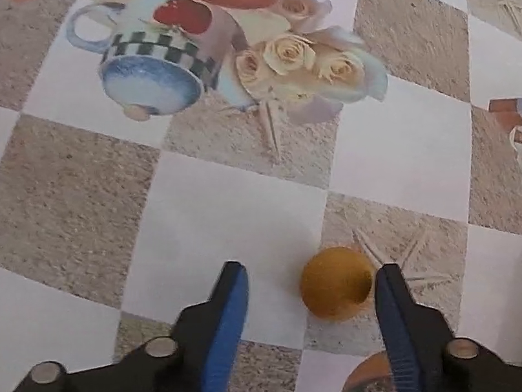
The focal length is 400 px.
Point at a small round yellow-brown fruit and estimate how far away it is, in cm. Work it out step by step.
Pixel: (336, 282)
Endpoints: (328, 320), (344, 247)
Span in pixels = √((344 − 328)² + (320 − 247)²) = 75 px
Real span ≈ 2.5 cm
Distance from the camera = focal length × real span / span in pixels = 400 × 2.5 / 75 = 13.3 cm
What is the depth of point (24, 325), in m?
0.11
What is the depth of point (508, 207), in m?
0.17
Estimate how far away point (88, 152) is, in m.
0.14
